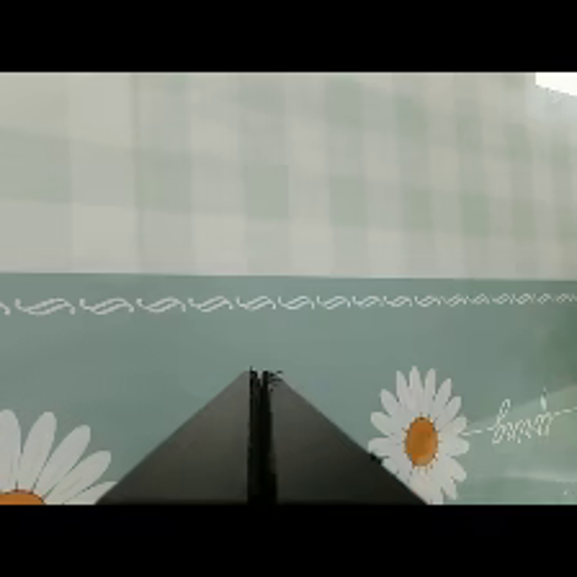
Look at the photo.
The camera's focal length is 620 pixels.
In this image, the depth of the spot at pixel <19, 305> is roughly 32.7 cm.
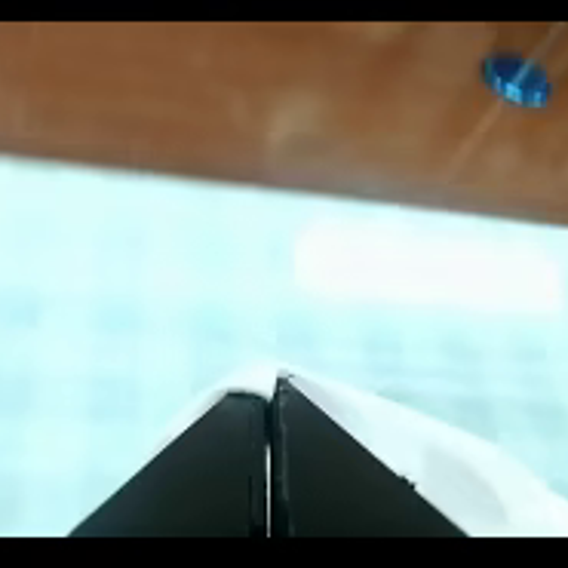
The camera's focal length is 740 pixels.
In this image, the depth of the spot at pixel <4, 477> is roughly 48.8 cm.
